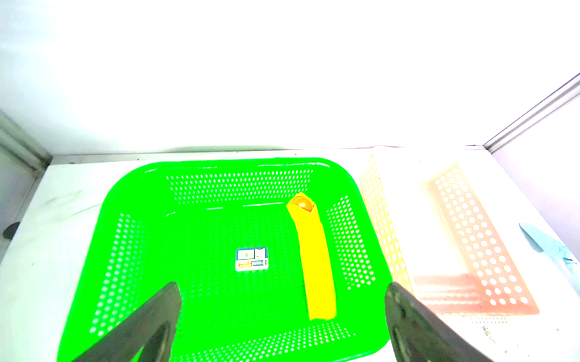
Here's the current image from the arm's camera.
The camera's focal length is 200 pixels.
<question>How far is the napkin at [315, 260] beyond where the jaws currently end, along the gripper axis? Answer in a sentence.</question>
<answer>Only counting the approach direction, the napkin at [315, 260] is forward of the fingertip plane by 18.7 centimeters.</answer>
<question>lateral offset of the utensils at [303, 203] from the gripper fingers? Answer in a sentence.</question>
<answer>The left/right gap between the gripper fingers and the utensils at [303, 203] measures 4.0 centimeters right.</answer>
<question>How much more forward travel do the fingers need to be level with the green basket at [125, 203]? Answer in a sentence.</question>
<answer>In the pointing direction, the distance still to close between the jaws and the green basket at [125, 203] is 17.9 centimeters.</answer>
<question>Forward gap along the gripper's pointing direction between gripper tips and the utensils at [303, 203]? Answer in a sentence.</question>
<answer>Measured along the approach axis, the fingertips are short of the utensils at [303, 203] by 26.6 centimeters.</answer>
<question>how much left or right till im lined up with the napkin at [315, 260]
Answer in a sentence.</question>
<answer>The sideways correction needed to align the end effector with the napkin at [315, 260] is 5.4 centimeters right.</answer>
